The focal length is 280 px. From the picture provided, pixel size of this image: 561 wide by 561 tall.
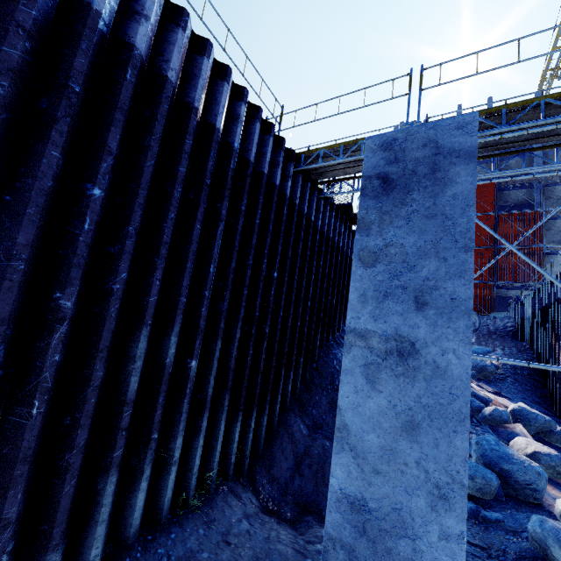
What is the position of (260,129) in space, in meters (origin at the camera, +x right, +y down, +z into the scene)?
(-0.43, -3.32, 6.16)

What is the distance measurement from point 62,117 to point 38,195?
0.89m

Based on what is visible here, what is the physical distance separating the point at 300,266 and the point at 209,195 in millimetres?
3607

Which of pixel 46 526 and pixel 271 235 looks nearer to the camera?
pixel 46 526

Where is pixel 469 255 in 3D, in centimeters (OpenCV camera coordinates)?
(94, -12, 139)

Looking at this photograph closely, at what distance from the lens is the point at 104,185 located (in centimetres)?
335

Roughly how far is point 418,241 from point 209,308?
4.13 meters

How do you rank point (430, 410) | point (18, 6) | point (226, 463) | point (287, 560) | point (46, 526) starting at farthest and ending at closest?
point (226, 463), point (287, 560), point (46, 526), point (18, 6), point (430, 410)

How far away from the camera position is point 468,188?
4.79 feet

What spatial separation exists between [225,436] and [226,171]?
508cm

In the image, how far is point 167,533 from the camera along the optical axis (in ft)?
13.4

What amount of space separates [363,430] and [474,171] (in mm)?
1473

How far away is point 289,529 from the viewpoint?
16.3ft

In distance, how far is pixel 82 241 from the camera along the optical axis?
3170mm

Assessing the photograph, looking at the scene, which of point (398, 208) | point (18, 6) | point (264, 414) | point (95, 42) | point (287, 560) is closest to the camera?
point (398, 208)

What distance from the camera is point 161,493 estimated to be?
13.9 ft

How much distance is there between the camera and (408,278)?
4.96 feet

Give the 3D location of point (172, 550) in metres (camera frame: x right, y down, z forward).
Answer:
(-1.49, 3.72, 3.87)

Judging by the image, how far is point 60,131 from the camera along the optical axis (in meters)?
2.96

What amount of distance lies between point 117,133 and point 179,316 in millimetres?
2549

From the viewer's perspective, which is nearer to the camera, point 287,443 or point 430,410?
point 430,410

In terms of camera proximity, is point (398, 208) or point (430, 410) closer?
point (430, 410)

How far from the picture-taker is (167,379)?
419 cm
